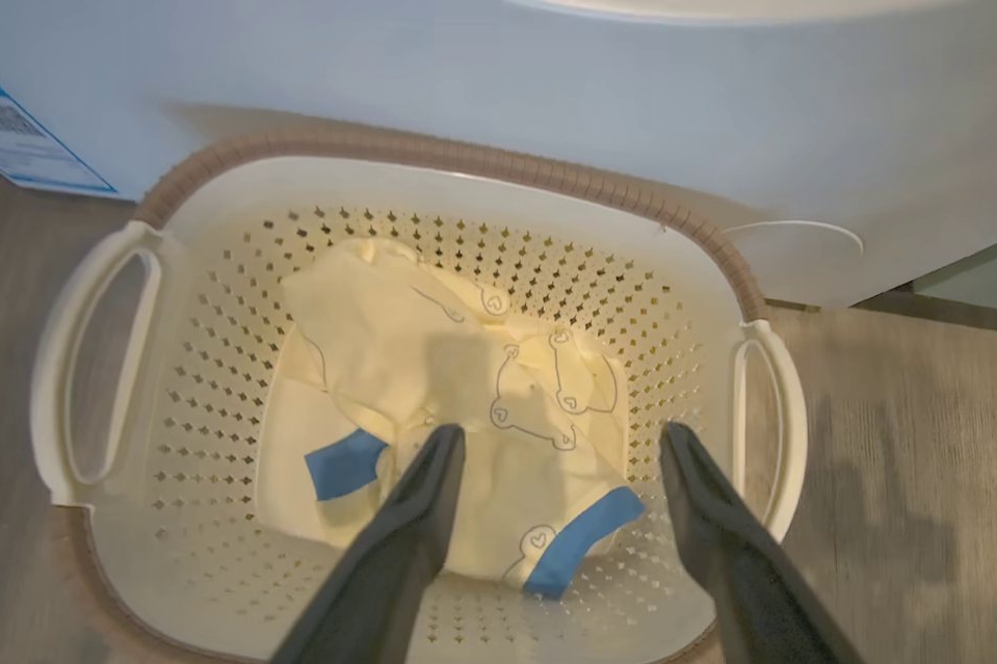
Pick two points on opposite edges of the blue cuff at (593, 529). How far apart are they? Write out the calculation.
True span ≈ 8.3 cm
Endpoints: (533, 592), (631, 491)
Span in the image = √((631 − 533)² + (592 − 491)²) = 141 px
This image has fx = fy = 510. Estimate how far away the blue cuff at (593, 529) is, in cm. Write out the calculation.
Depth = focal length × true span ÷ span in the image = 510 × 8.3 ÷ 141 = 30.0 cm
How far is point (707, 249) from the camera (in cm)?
24.8
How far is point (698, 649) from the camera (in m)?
0.210
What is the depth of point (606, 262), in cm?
28.7
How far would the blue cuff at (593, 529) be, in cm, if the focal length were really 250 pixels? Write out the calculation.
Depth = focal length × true span ÷ span in the image = 250 × 8.3 ÷ 141 = 14.7 cm
